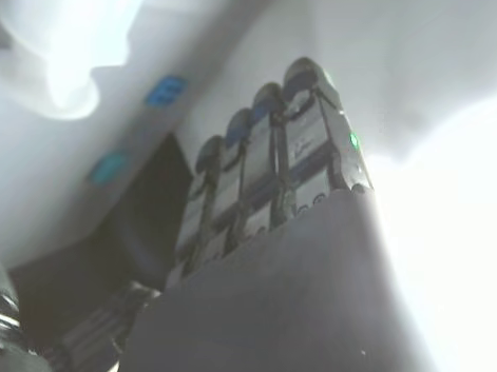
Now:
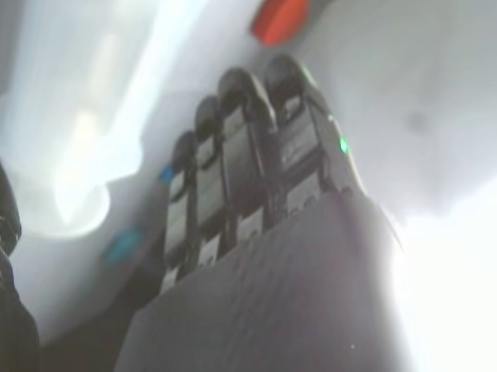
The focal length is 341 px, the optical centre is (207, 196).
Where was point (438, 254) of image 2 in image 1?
[386, 182]
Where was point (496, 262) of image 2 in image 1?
[434, 191]
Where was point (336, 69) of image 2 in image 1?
[316, 7]
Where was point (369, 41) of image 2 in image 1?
out of view
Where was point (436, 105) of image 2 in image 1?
[399, 46]
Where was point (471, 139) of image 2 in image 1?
[425, 78]
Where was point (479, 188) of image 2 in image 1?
[427, 123]
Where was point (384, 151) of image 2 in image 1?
[350, 87]
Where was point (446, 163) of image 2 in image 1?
[402, 100]
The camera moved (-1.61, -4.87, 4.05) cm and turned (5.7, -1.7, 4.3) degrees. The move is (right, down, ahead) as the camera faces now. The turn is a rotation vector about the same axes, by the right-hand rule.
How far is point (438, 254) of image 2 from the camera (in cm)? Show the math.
In image 1: (386, 182)
Lens distortion: small
Without the rotation = (386, 182) rotated by (-5.7, 1.7, -4.3) degrees = (399, 202)
Parallax in y = 202 - 254 = -52 px
Pixels from centre = 202 - 196 = 6 px
Depth = (focal length × move down - pixels from centre × move ahead) / parallax = (341 × (-4.87) - 6 × 4.05) / (-52) = (-1660.67 - 24.3) / (-52) = -1684.97 / (-52) = 32.4 cm
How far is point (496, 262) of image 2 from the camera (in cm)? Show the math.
In image 1: (434, 191)
Lens distortion: small
Without the rotation = (434, 191) rotated by (-5.7, 1.7, -4.3) degrees = (449, 207)
Parallax in y = 207 - 262 = -55 px
Pixels from centre = 207 - 196 = 11 px
Depth = (focal length × move down - pixels from centre × move ahead) / parallax = (341 × (-4.87) - 11 × 4.05) / (-55) = (-1660.67 - 44.55) / (-55) = -1705.22 / (-55) = 31.0 cm
